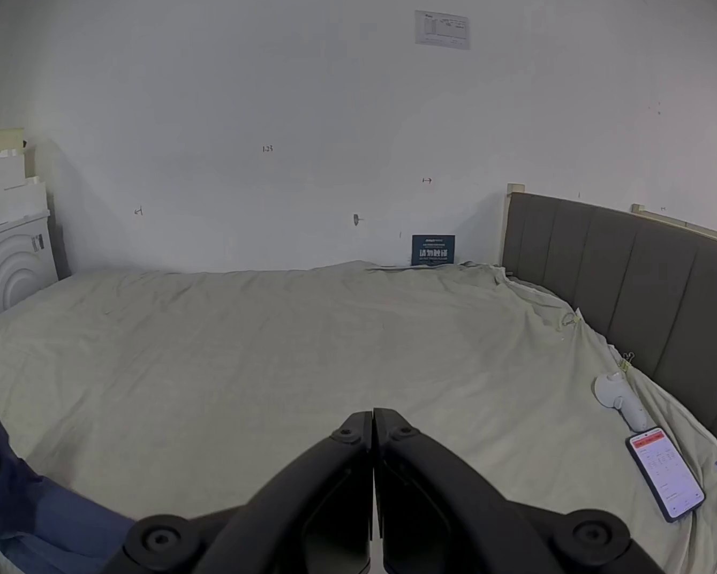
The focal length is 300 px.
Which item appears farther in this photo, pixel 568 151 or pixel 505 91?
pixel 568 151

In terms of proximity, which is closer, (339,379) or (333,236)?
(339,379)

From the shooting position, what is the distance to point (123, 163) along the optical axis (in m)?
1.042

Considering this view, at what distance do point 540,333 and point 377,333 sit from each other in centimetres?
36.9

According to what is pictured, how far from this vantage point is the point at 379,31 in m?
0.891

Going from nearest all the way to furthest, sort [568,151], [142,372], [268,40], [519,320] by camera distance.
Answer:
1. [142,372]
2. [519,320]
3. [268,40]
4. [568,151]

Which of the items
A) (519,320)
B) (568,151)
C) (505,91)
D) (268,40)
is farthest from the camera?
(568,151)

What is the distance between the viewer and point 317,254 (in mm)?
1200

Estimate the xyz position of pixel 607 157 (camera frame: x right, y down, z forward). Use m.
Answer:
(1.169, -0.612, 1.027)

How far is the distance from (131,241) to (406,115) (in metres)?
1.324

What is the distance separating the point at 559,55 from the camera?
2.859 ft

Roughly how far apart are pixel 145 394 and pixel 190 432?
0.143 metres

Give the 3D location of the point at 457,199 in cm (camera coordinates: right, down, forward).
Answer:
(39.0, -34.5, 113.0)

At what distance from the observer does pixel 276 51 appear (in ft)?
3.003

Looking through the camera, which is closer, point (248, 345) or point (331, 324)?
point (248, 345)

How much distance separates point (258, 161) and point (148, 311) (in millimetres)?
673

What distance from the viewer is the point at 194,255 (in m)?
1.191

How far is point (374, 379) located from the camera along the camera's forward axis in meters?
0.512

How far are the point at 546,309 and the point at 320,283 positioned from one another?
0.668m

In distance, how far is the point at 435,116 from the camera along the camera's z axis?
3.335 feet

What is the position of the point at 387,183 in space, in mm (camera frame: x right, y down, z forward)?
(109, -392, 1111)

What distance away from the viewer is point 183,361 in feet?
1.791

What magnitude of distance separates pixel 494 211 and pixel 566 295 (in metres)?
0.573
